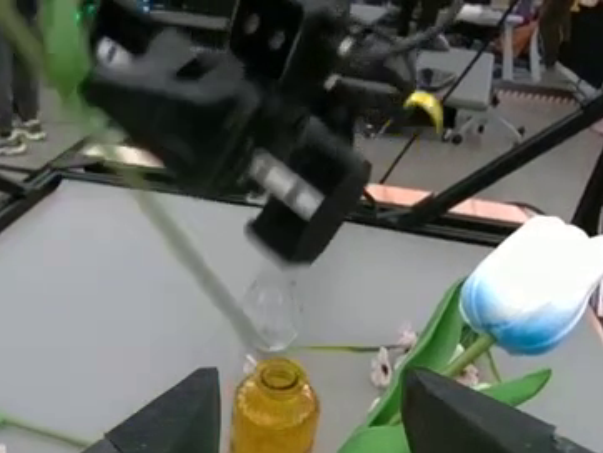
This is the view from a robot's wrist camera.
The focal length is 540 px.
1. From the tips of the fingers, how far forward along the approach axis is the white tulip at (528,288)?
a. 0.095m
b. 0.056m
b. 0.056m
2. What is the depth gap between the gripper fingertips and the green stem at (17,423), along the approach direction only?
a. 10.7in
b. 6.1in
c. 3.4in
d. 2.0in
a. 10.7in
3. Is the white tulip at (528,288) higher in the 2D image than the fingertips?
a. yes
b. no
a. yes
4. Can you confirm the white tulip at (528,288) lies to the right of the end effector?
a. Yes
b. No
a. Yes
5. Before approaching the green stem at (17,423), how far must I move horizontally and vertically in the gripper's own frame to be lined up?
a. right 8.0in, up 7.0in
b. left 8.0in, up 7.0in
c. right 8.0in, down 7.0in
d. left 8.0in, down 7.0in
d. left 8.0in, down 7.0in
